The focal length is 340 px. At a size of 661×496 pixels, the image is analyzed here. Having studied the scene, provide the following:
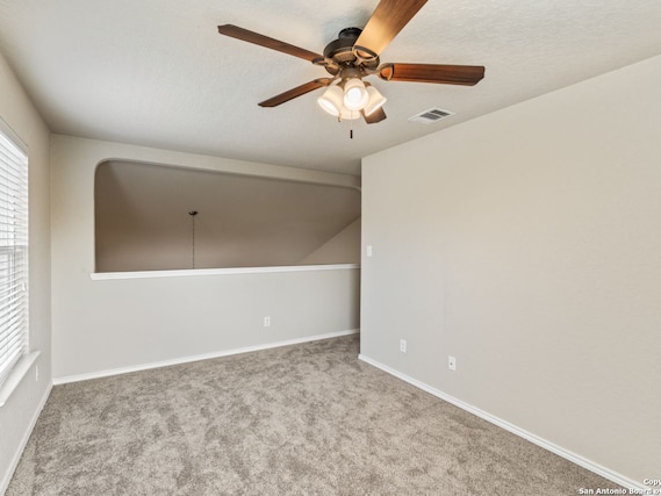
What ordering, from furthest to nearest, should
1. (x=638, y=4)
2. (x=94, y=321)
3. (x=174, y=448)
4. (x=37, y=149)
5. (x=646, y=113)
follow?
1. (x=94, y=321)
2. (x=37, y=149)
3. (x=174, y=448)
4. (x=646, y=113)
5. (x=638, y=4)

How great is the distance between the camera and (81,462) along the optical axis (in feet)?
6.83

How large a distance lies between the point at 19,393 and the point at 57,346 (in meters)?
1.21

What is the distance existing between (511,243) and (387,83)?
141cm

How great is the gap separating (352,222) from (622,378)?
5.08 metres

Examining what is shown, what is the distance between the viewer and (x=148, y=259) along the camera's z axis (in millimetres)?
5722

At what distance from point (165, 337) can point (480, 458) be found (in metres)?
3.13

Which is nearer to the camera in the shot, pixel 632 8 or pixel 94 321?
pixel 632 8

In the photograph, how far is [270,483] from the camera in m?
1.91

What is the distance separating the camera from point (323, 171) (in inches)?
181

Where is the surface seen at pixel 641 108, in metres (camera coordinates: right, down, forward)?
(1.68, -0.75, 1.84)

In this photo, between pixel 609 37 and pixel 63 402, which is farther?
pixel 63 402

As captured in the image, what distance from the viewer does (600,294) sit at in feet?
6.57

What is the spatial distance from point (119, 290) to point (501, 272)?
3.52 meters

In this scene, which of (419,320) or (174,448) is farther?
(419,320)

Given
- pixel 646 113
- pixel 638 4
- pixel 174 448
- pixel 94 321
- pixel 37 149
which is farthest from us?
pixel 94 321

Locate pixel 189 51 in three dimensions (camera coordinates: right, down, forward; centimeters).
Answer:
(-72, -101, 177)

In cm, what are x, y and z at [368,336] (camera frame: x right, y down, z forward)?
(43, 98, 381)

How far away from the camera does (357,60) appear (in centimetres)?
150

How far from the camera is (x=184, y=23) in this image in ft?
5.09

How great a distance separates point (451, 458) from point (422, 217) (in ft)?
6.23

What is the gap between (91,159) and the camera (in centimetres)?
331

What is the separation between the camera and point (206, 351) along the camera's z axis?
390 centimetres
